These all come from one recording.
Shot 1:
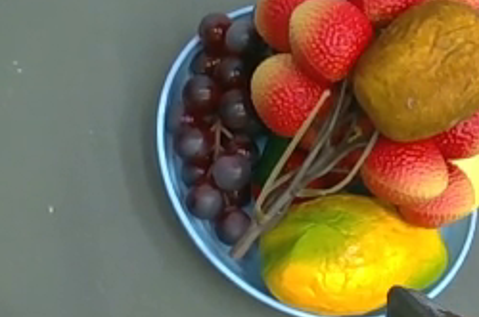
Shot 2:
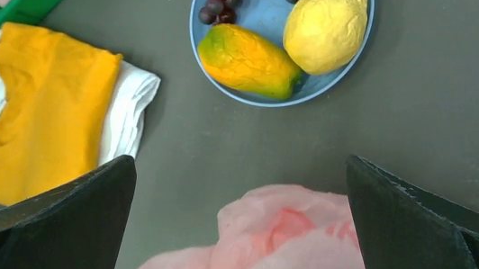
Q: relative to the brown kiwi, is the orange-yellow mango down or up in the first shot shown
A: Down
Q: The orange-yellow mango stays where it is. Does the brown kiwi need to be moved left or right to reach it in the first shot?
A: Left
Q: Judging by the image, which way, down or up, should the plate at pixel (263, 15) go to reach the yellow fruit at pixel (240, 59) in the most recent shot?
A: Down
